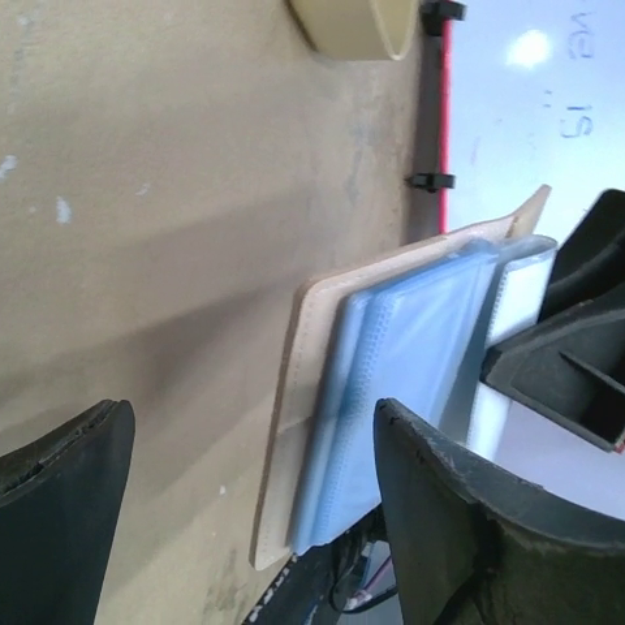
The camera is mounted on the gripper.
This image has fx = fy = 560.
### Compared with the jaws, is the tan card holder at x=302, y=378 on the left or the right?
right

